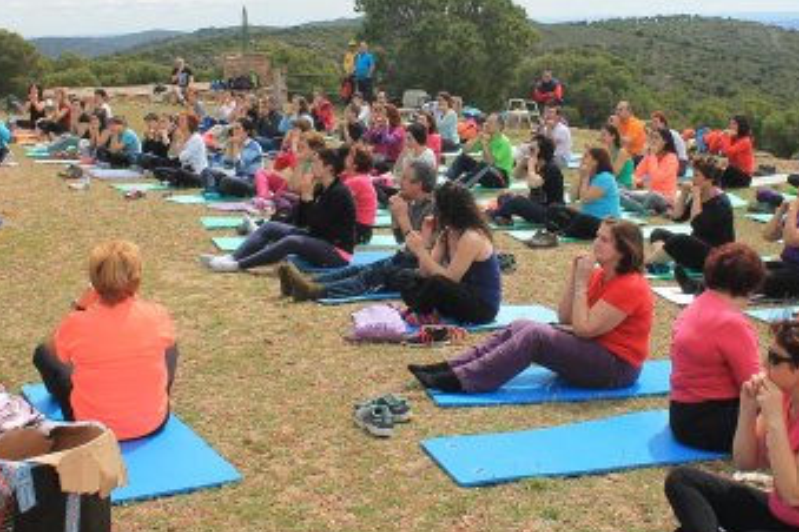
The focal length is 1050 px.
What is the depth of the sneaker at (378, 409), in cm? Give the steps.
Opposite edges: (354, 409), (411, 409)
Physical span across the line of sight: about 29.3 cm
Span in the image = 411 - 354 = 57 px
Depth = focal length * physical span / span in the image = 1050 * 29.3 / 57 = 539.7 cm
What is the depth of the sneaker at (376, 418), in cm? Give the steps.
Opposite edges: (354, 420), (394, 420)
Physical span across the line of sight: about 20.3 cm
Span in the image = 394 - 354 = 40 px
Depth = focal length * physical span / span in the image = 1050 * 20.3 / 40 = 532.9 cm
